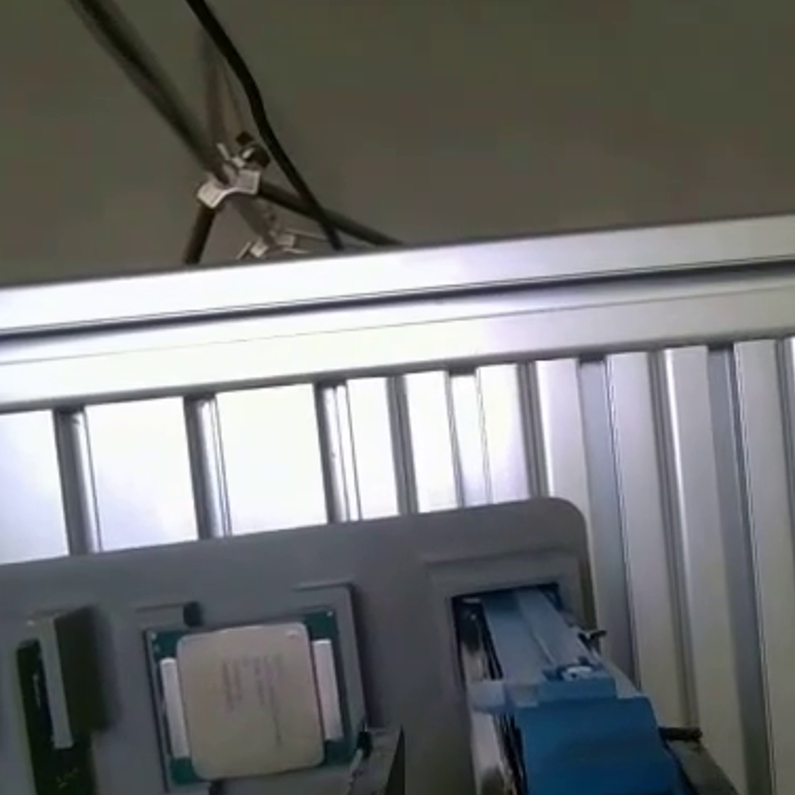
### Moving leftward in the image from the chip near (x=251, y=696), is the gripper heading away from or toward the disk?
away from

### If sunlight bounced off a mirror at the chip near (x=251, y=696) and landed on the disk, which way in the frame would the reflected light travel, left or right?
right

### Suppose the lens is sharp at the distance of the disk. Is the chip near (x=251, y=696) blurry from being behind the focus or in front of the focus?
behind the focus

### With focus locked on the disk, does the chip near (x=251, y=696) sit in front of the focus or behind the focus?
behind the focus

